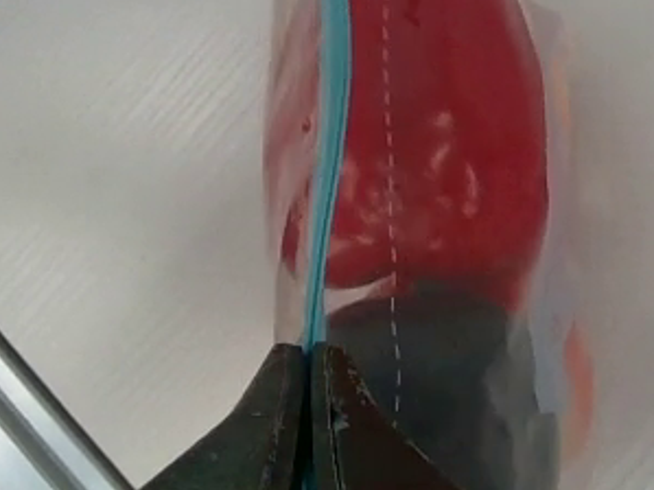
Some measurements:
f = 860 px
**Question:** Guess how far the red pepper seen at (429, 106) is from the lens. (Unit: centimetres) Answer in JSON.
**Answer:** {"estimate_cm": 18.9}

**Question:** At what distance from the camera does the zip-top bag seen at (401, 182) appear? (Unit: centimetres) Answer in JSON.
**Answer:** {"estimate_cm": 18.4}

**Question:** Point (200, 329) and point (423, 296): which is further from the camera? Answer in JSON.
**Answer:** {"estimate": "point (200, 329)"}

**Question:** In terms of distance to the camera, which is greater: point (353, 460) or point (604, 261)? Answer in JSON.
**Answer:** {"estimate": "point (604, 261)"}

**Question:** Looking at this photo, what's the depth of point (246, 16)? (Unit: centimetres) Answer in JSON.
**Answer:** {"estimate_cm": 34.4}

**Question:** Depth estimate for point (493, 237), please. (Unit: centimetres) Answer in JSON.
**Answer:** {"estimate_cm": 19.1}

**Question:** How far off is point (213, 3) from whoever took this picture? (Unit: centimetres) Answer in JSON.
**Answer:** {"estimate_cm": 34.8}

